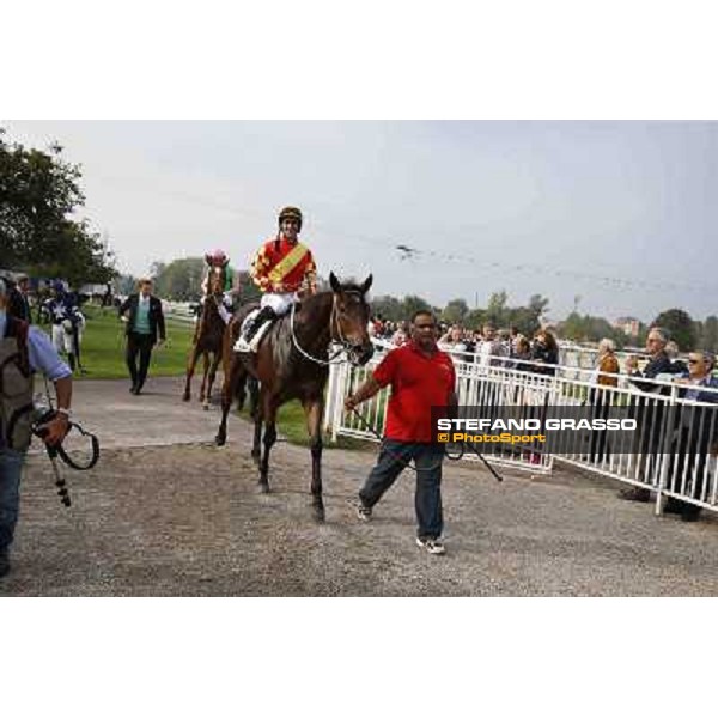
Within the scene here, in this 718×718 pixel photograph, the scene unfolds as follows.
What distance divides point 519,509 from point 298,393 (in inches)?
90.4

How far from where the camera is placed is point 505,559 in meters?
5.09

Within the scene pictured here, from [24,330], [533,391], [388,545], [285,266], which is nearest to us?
[24,330]

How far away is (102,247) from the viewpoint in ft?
18.8

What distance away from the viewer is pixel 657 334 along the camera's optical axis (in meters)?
7.75

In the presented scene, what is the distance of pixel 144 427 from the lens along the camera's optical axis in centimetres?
795

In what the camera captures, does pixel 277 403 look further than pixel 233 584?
Yes

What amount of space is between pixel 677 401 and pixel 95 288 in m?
5.51

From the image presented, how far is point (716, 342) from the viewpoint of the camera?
7.49 meters

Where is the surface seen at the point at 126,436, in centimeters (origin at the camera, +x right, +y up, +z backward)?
(-243, -81, -754)

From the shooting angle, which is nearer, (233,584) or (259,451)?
(233,584)

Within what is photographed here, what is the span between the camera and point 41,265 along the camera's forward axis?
5758 millimetres

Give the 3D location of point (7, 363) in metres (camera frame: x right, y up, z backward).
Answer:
(-1.93, -0.02, -3.96)

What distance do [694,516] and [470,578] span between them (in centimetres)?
326

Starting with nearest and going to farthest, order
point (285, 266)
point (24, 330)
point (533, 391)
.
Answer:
point (24, 330), point (285, 266), point (533, 391)

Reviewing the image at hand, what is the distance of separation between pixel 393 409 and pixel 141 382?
464 cm

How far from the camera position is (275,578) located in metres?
4.34

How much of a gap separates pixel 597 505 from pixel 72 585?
4995 mm

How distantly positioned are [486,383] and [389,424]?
3.55 metres

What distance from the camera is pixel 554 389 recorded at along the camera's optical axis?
7.95 meters

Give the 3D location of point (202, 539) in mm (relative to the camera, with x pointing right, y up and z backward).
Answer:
(-1058, -1221, -4887)

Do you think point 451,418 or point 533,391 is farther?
point 533,391

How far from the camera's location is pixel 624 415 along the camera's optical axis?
7.28m
